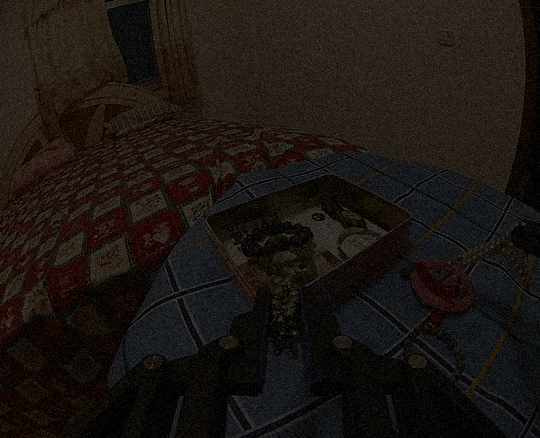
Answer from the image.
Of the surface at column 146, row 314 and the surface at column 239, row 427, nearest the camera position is the surface at column 239, row 427.
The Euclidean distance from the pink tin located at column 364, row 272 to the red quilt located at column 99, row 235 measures 44.5 centimeters.
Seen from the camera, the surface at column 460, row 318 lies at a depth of 17.4 centimeters.
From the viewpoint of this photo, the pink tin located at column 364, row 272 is 22.7 centimeters away.
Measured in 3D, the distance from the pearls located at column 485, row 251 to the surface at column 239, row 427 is 23.5 centimeters.
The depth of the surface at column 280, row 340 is 10.0 centimeters.
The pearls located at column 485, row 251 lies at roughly 14.6 centimeters from the camera.
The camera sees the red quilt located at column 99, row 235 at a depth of 38.5 centimeters.
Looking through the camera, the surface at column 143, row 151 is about 94.1 centimeters away.
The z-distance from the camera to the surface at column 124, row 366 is 16.9 centimeters.
